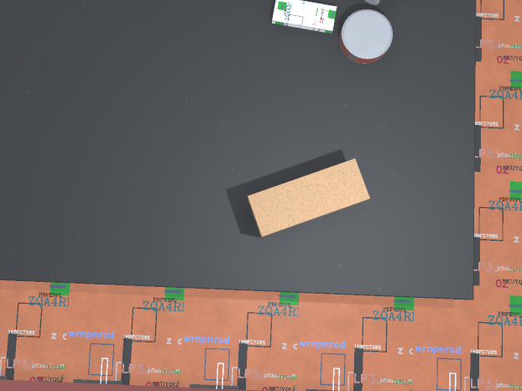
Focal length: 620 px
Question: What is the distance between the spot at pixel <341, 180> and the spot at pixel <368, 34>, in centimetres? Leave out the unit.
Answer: 26.2

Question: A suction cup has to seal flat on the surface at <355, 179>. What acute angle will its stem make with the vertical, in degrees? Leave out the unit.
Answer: 0

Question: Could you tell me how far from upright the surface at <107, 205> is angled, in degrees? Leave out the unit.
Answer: 90

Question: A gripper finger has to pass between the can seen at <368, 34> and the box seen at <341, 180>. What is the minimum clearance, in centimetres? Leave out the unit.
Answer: 17.7

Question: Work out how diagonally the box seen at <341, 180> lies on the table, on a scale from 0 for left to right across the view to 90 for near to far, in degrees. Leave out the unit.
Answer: 19

